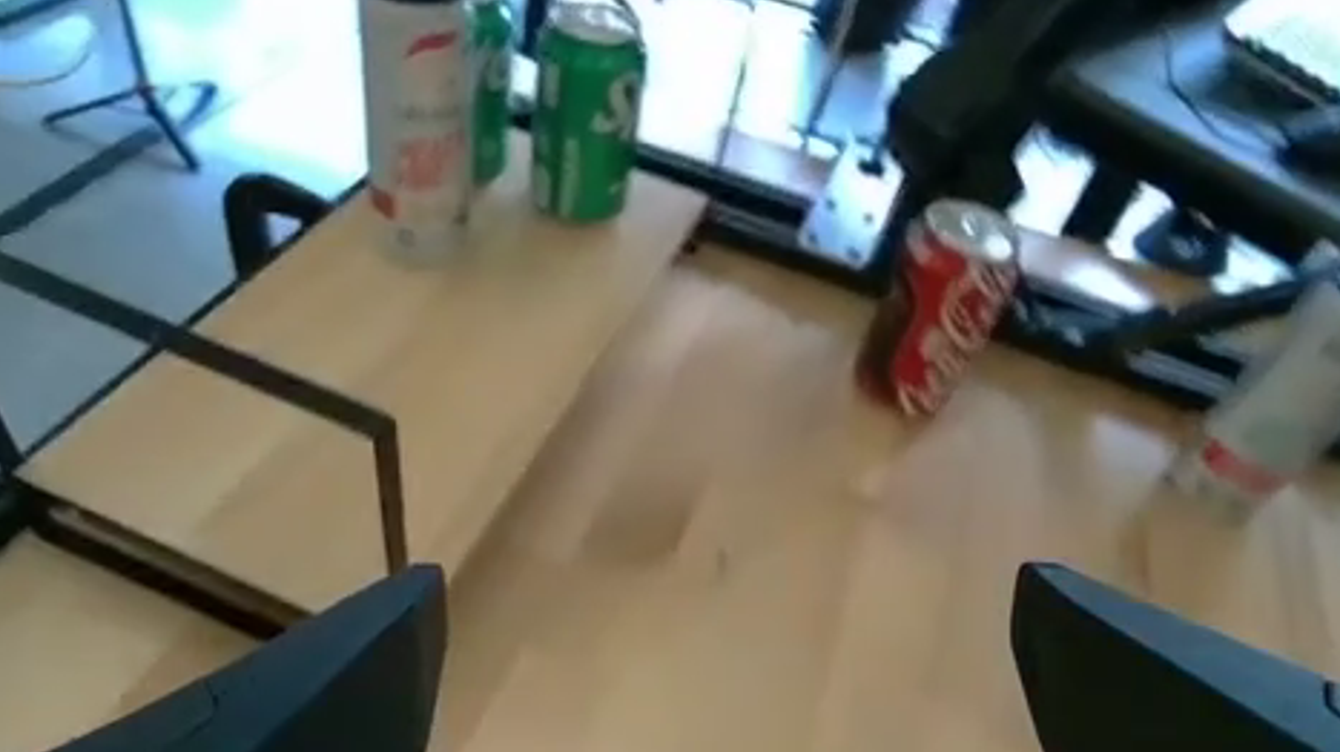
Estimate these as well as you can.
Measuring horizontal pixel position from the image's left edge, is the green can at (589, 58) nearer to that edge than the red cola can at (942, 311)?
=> yes
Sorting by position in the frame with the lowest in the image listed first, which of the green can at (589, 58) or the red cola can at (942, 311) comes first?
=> the red cola can
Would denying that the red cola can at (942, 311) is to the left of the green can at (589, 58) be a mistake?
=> no
